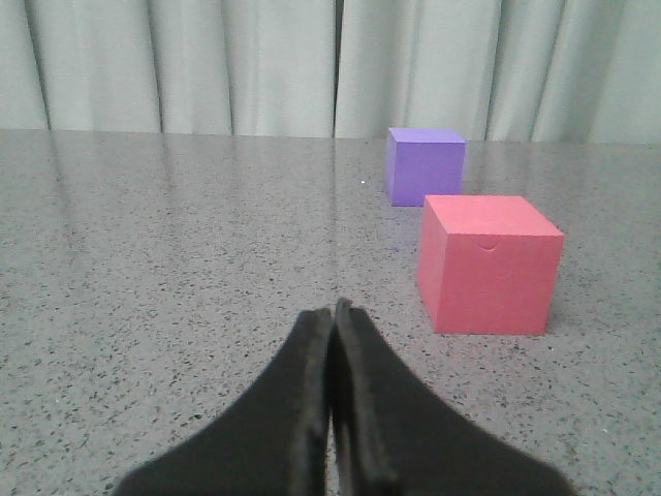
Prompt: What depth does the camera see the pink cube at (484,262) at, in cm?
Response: I'd say 26.3 cm.

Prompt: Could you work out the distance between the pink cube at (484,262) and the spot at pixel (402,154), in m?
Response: Approximately 0.201 m.

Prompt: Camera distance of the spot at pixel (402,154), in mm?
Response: Roughly 446 mm from the viewpoint.

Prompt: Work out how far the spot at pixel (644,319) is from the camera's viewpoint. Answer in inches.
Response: It's roughly 11.7 in from the lens.

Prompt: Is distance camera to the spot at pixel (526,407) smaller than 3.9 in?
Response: No.

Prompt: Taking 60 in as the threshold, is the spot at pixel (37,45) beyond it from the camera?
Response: No.

